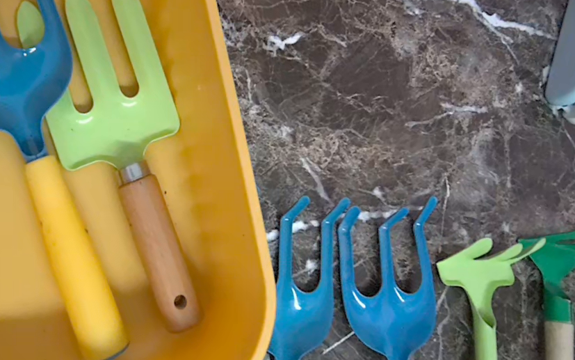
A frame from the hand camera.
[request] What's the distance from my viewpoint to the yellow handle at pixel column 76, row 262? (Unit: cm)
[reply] 21.6
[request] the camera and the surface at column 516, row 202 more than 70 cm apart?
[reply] No
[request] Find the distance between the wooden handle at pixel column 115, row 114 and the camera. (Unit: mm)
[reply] 241
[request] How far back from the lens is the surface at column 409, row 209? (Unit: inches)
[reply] 14.4
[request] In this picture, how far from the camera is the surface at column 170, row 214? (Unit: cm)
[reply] 26.3
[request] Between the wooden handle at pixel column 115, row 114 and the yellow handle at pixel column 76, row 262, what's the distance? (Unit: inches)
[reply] 3.0
